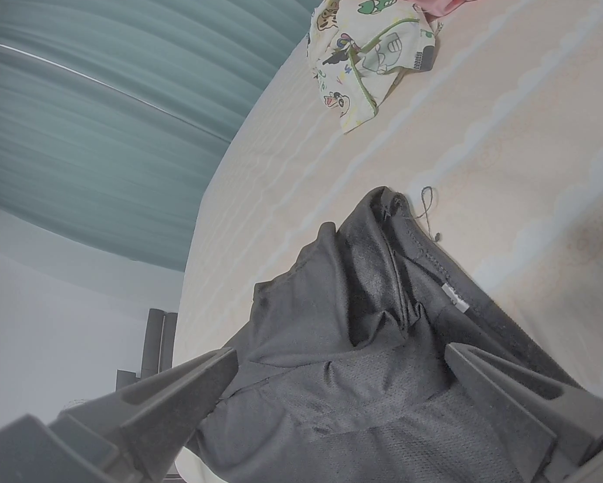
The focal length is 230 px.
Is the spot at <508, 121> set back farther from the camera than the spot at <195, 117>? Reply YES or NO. NO
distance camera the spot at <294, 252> 25.5 centimetres
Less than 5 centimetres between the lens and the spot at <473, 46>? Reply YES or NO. NO
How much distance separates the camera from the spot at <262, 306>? 23.2 centimetres
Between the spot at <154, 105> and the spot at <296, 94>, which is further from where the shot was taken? The spot at <154, 105>
